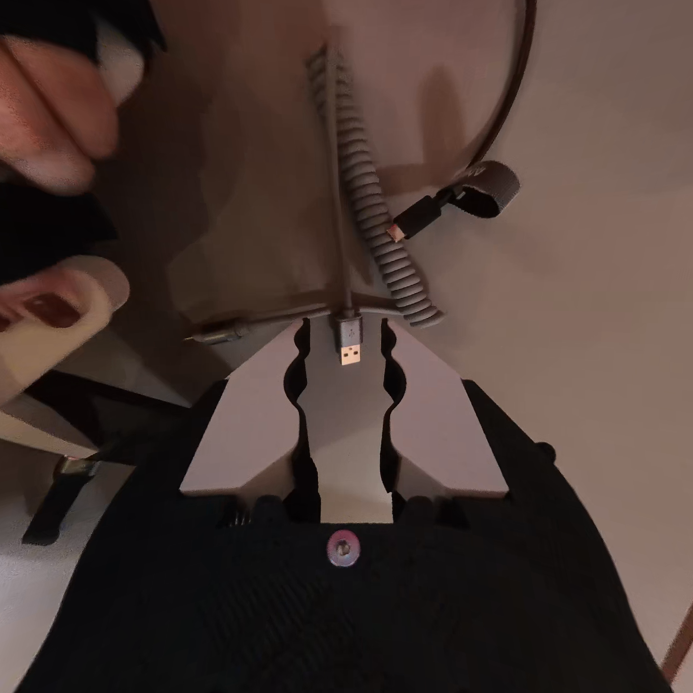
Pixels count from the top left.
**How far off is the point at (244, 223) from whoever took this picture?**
Approximately 15.3 cm

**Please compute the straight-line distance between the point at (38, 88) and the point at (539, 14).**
Approximately 20.2 cm

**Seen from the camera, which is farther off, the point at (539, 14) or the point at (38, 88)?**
The point at (539, 14)

